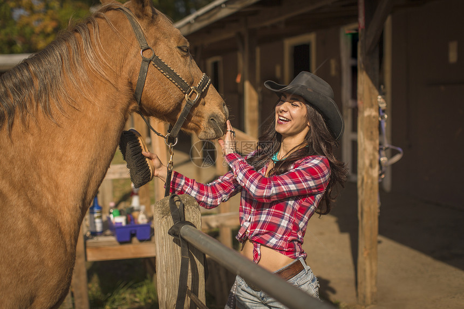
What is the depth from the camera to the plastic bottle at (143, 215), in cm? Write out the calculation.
Opposite edges: (141, 205), (142, 224)
Actual span across the line of sight ≈ 18.7 cm
Span in pixels = sqrt((142 - 141)^2 + (224 - 205)^2) = 19 px
Focal length ≈ 380 px
Distance = focal length * actual span / span in pixels = 380 * 18.7 / 19 = 374.0 cm
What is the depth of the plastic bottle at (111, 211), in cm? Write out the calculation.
Opposite edges: (112, 201), (112, 222)
Actual span across the line of sight ≈ 21.1 cm
Span in pixels = 222 - 201 = 21 px
Distance = focal length * actual span / span in pixels = 380 * 21.1 / 21 = 381.8 cm
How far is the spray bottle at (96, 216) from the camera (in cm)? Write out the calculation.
Opposite edges: (96, 194), (97, 233)
Actual span across the line of sight ≈ 39.4 cm
Span in pixels = sqrt((97 - 96)^2 + (233 - 194)^2) = 39 px
Distance = focal length * actual span / span in pixels = 380 * 39.4 / 39 = 383.9 cm
